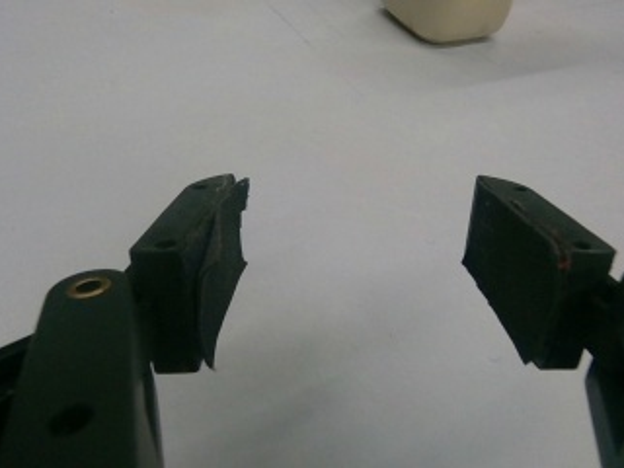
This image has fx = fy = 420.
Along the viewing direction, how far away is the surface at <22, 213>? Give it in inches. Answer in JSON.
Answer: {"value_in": 6.7}
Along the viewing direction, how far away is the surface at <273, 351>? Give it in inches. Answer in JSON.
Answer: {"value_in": 5.6}
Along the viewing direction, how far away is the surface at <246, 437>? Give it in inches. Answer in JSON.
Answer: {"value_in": 4.9}
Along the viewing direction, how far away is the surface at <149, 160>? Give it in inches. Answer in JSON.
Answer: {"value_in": 7.7}
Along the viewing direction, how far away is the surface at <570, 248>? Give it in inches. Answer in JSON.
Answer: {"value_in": 2.9}
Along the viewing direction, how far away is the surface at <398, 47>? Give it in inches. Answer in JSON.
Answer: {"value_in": 11.8}
